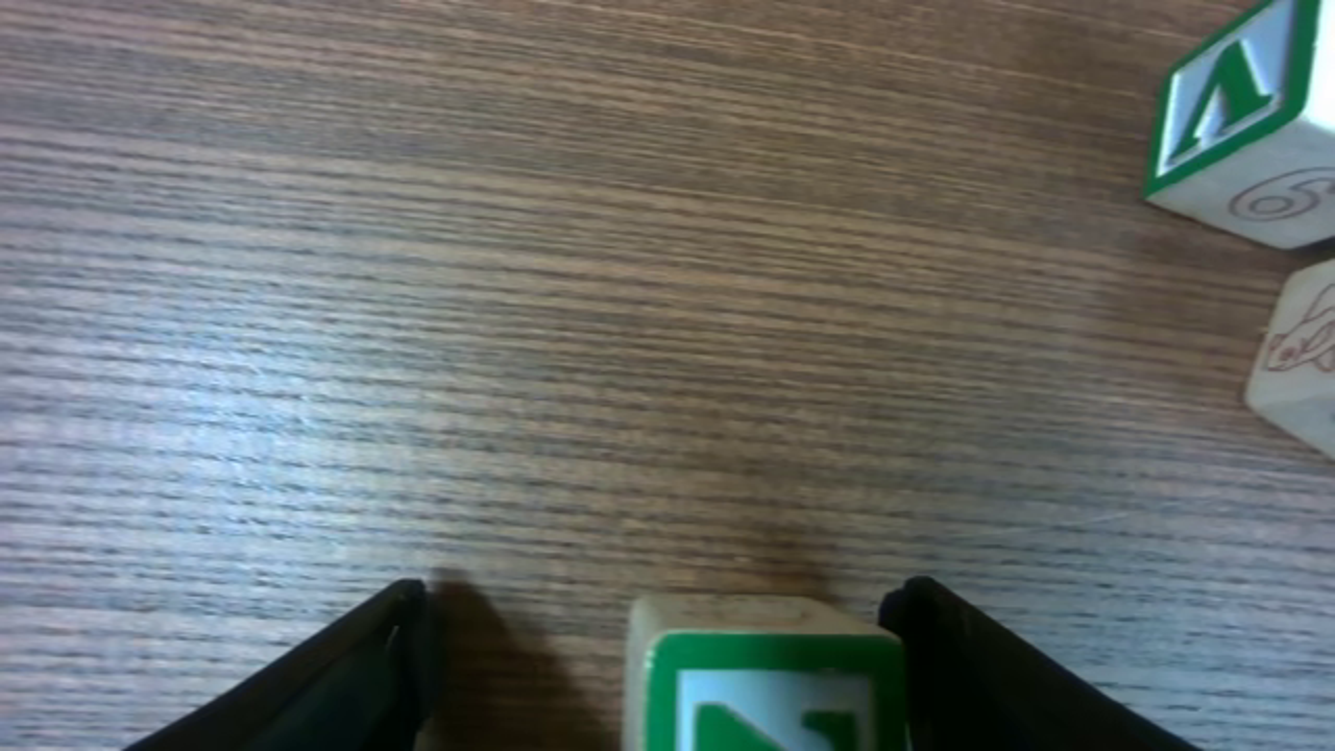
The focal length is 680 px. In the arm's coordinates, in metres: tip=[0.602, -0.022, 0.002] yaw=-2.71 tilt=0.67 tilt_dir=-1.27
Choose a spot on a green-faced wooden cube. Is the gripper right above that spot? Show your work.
Green-faced wooden cube: pixel (762, 674)
Where the gripper would land: (663, 616)
Offset right in the image ≈ 0.010 m
Offset up in the image ≈ -0.003 m
Image right, in the arm's axes = (cos(yaw), sin(yaw)) = (cos(-2.71), sin(-2.71)) = (-0.908, -0.418)
Image up, in the arm's axes = (-sin(yaw), cos(yaw)) = (0.418, -0.908)
Move = offset right × image right + offset up × image up = 0.010 × (-0.908, -0.418) + (-0.003) × (0.418, -0.908) = (-0.010, -0.001) m
New position = tip + move = (0.602, -0.022) + (-0.010, -0.001) = (0.592, -0.023) m
Length of the move = √((-0.010)² + (-0.001)²) = 0.010 m
Lined up (within 0.02 m)? 0.010 < 0.02, so yes
